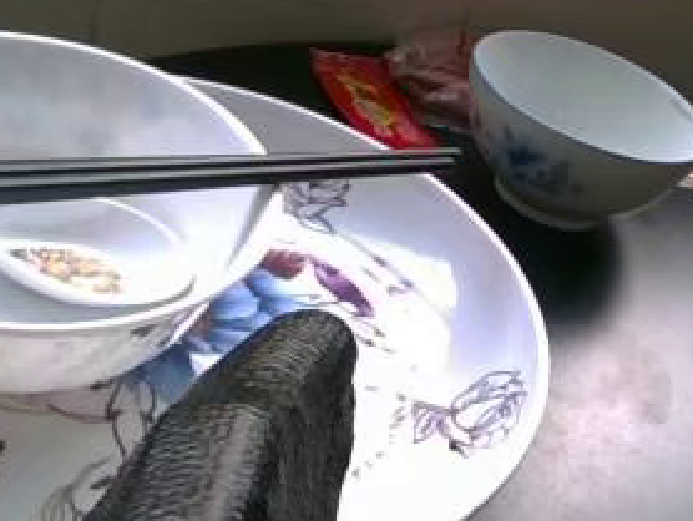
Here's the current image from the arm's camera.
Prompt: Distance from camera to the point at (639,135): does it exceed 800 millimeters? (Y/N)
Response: N

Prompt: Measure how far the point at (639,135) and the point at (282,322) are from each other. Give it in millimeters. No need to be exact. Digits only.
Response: 365

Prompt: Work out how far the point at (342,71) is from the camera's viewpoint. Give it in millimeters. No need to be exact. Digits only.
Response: 478

